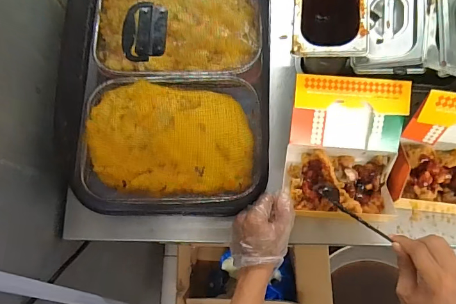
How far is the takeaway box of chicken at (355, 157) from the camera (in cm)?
59.4
